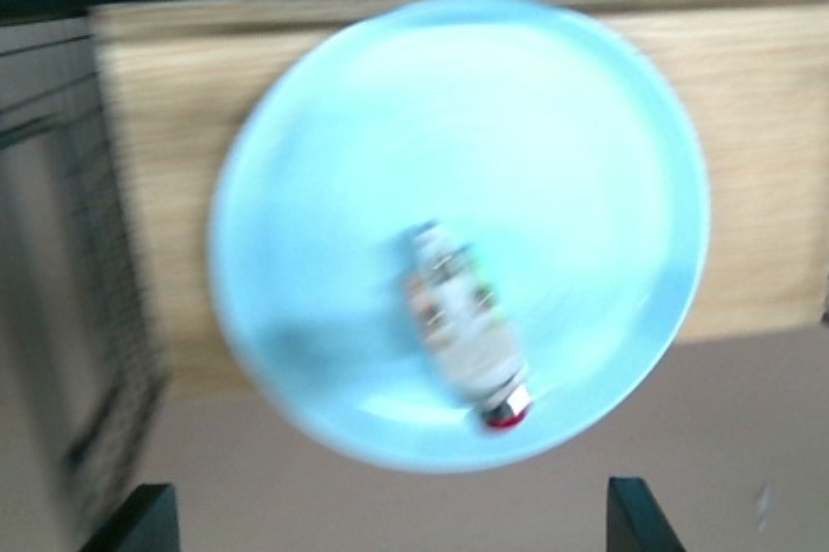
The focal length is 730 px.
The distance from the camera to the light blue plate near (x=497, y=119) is 0.281 metres.
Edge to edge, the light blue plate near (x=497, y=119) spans 0.192 metres.
